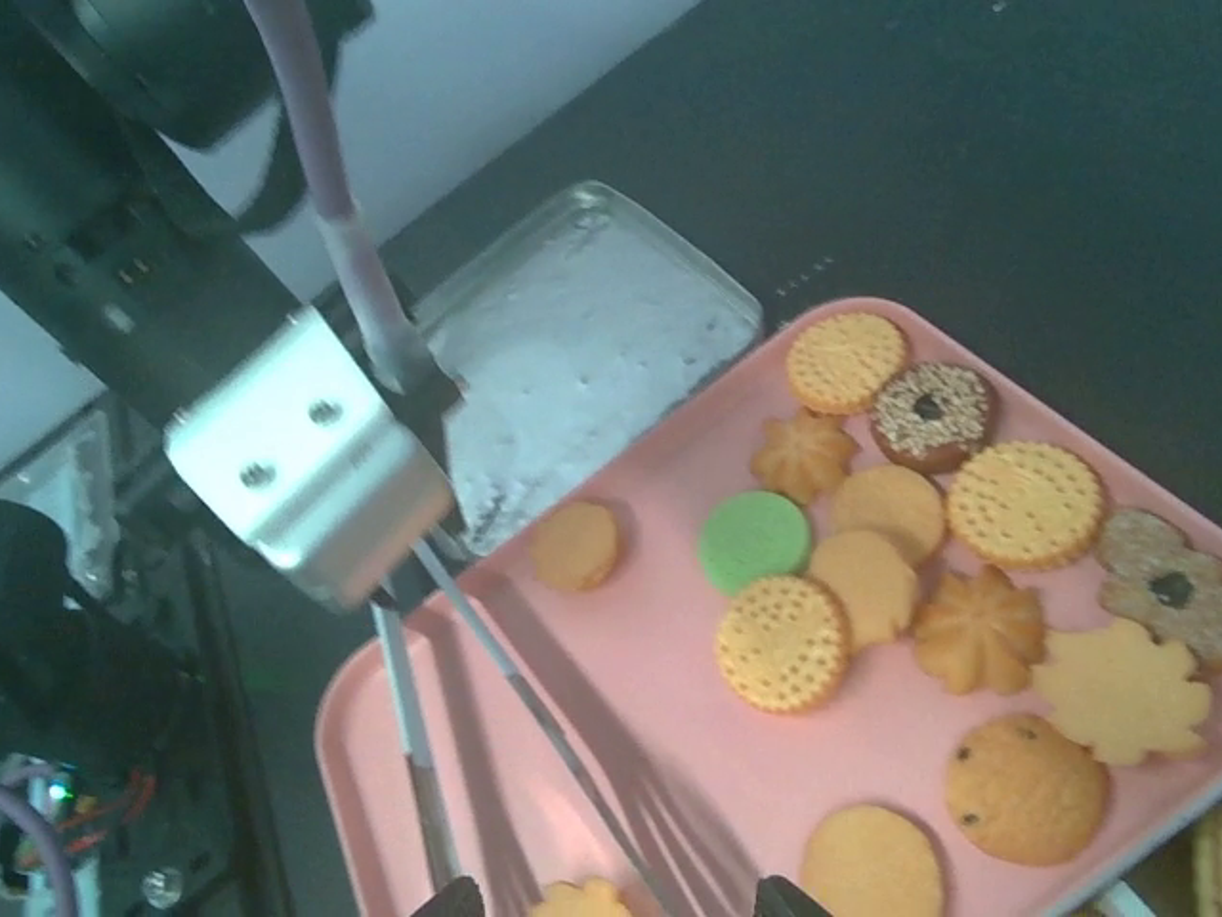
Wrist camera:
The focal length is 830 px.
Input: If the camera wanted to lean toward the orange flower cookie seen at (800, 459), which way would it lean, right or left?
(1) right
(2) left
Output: 1
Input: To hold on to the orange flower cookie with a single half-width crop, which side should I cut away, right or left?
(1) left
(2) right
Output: 1
